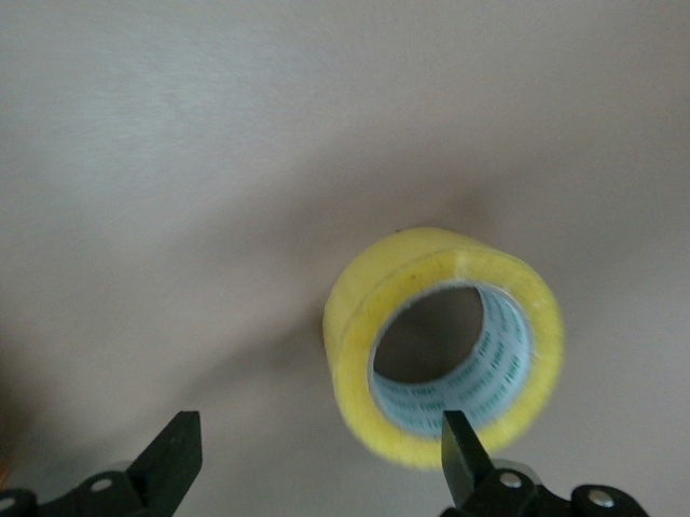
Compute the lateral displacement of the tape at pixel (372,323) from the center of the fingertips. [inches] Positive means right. 0.8
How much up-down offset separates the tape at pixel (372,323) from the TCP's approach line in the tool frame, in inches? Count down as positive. -1.5
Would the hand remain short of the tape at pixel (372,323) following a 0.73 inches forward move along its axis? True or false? False.
